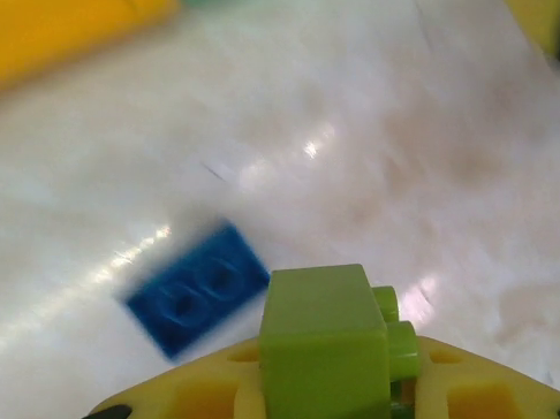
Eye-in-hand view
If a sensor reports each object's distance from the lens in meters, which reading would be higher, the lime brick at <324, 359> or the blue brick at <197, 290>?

The blue brick.

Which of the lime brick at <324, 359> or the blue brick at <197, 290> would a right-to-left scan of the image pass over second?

The blue brick.

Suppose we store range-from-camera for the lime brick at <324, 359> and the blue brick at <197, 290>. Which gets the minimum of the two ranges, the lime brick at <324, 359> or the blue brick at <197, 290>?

The lime brick.

